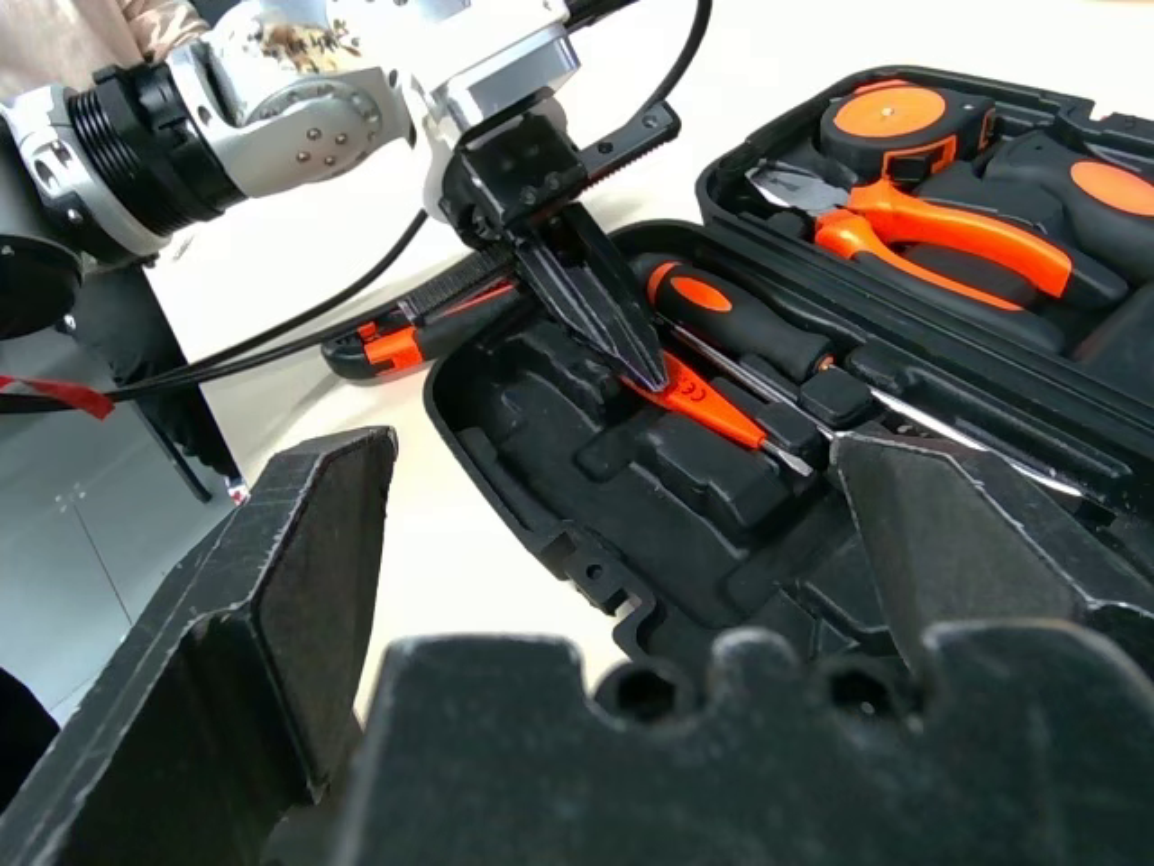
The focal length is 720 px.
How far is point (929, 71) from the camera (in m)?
0.31
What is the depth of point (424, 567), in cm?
24.9
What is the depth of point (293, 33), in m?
0.24
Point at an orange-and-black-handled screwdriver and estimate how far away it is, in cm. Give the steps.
Location: (695, 298)
Edges: (715, 343), (744, 289)
Size in pixels = √((744 - 715)² + (343 - 289)²) = 61 px
Physical size ≈ 2.3 cm
Distance from the camera = focal length × physical size / size in pixels = 720 × 2.3 / 61 = 27.1 cm
